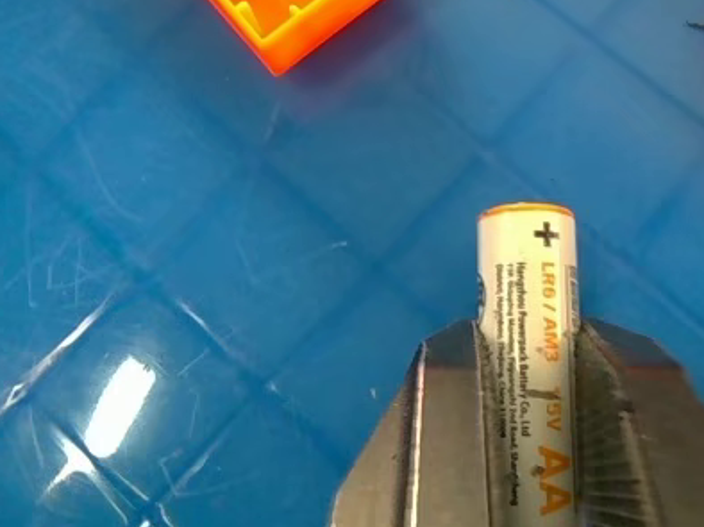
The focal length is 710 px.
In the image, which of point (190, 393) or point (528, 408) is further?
point (190, 393)

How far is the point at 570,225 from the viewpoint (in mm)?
97

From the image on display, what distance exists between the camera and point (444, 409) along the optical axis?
0.073 meters

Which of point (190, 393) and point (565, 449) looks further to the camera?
point (190, 393)

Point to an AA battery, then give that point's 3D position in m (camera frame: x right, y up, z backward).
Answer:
[528,374], at (0.023, -0.014, -0.089)

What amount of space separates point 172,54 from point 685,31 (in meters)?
0.091

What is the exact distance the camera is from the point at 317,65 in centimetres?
12.6

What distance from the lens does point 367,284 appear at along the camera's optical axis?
0.117 m

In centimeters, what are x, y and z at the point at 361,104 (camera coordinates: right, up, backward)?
(0.2, 2.7, -12.4)

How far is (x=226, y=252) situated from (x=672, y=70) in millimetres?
83

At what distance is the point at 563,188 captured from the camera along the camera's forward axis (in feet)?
0.382

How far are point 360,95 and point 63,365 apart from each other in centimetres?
6.7

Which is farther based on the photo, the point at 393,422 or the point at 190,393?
the point at 190,393

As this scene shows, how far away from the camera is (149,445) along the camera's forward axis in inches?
4.48

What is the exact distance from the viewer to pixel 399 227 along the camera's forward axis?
0.388 ft

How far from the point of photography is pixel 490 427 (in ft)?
0.237

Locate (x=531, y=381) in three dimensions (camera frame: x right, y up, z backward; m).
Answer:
(0.023, -0.015, -0.088)
